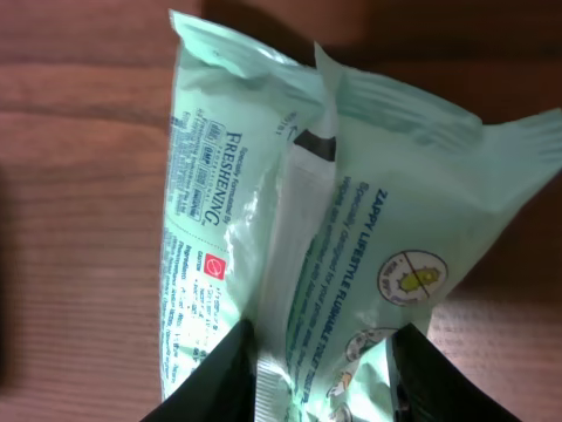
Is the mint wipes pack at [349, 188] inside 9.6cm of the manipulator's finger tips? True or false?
True
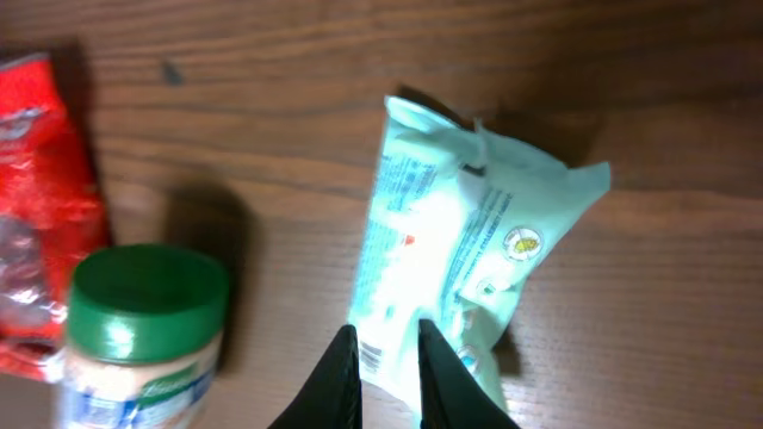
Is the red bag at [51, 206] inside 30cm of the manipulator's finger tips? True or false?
True
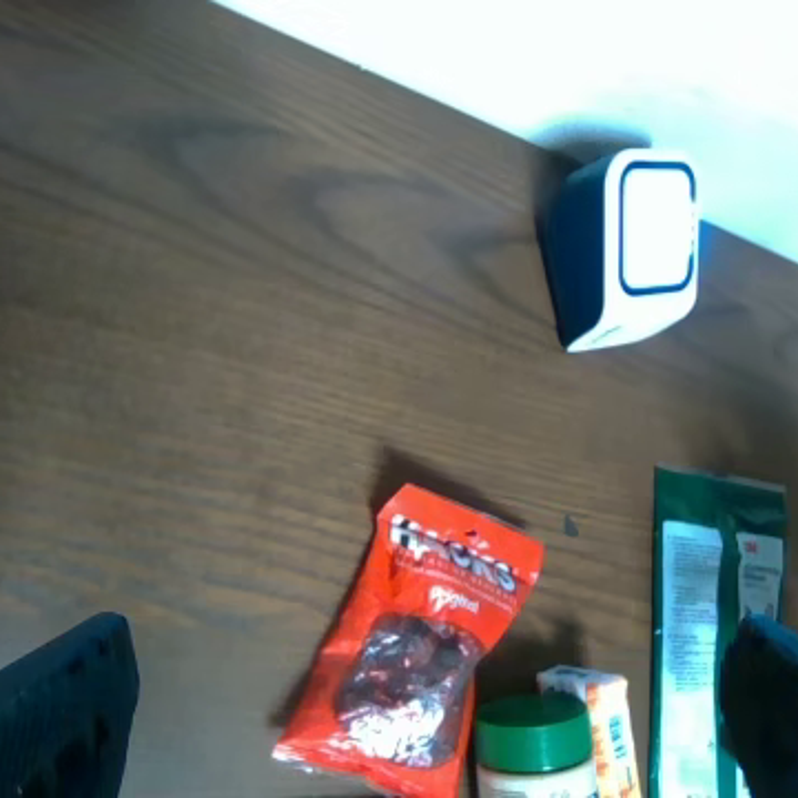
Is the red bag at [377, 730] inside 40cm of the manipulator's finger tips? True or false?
True
